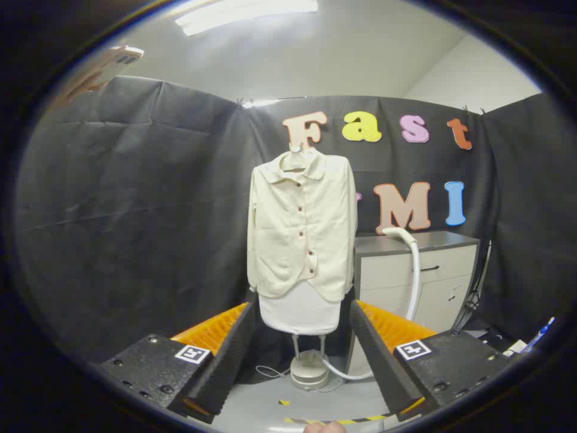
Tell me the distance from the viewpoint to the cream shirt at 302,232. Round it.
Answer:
72 cm
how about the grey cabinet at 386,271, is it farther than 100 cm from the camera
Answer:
No
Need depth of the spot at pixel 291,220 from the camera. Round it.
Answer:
75 cm
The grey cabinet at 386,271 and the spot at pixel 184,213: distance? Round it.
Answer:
85 cm
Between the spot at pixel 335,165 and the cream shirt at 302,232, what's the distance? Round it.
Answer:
32 cm
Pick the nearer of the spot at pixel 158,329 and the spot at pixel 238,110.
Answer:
The spot at pixel 158,329
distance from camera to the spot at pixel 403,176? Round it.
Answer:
97 cm
